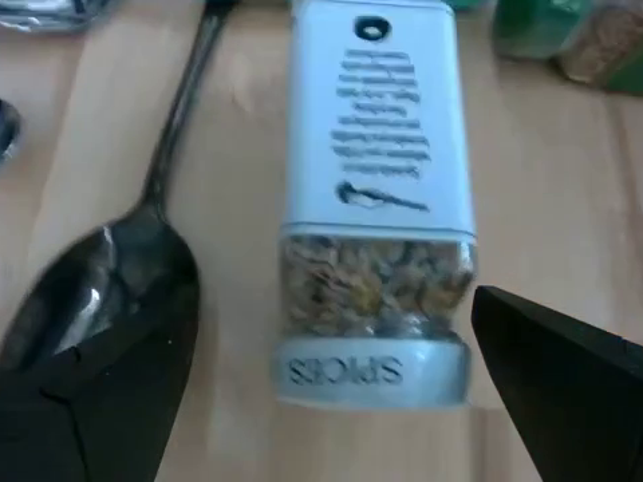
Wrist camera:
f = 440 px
need distance the everything-bagel sesame spice jar at 374,201 to the dark spoon at 99,295 -> Roughly 2.7 inches in a straight line.
Which object, the spot at 277,415 or the everything-bagel sesame spice jar at 374,201, has more distance to the camera? -> Probably the spot at 277,415.
Tell me if the dark spoon at 99,295 is beyond 6 inches from the camera. -> no
Give the depth of the spot at 590,271 relative to the camera. -> Looks like 5.6 inches.
Calculate the distance from the spot at 8,133 to the spot at 430,413. -> About 5.8 inches, straight-line.
How far off is the spot at 406,95 from whoever took this picture? -> Estimated at 4.1 inches.
Estimate the camera's range to the spot at 32,260. -> Roughly 4.9 inches from the viewpoint.
distance from camera to the spot at 114,190? -> 5.3 inches, roughly.
